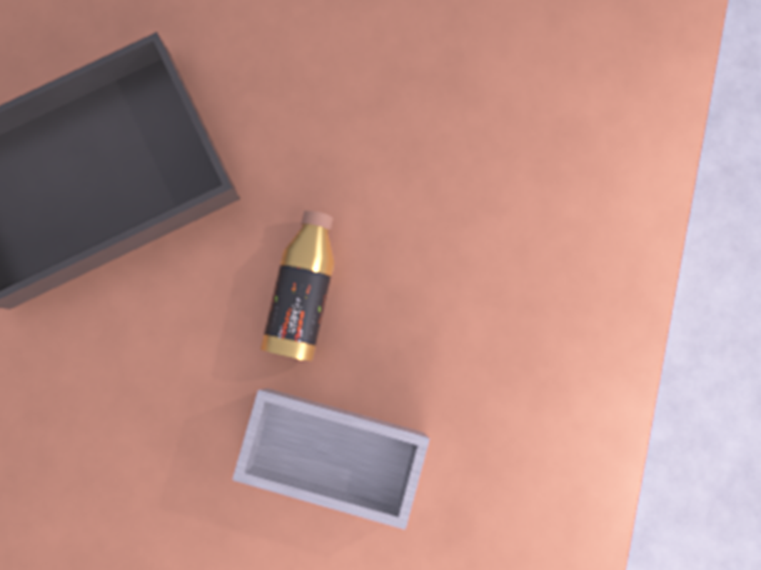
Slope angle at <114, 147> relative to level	0 deg
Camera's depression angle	84 deg
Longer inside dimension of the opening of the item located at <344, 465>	5.8 inches
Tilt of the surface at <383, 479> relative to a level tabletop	0 deg
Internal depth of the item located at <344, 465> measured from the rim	2.1 inches
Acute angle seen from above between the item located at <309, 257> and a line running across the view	78 deg
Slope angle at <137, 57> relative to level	89 deg
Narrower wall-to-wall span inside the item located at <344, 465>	2.7 inches
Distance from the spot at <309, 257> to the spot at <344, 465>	8.3 inches
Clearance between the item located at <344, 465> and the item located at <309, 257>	1.4 inches
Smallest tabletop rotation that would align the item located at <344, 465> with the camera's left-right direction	15 deg
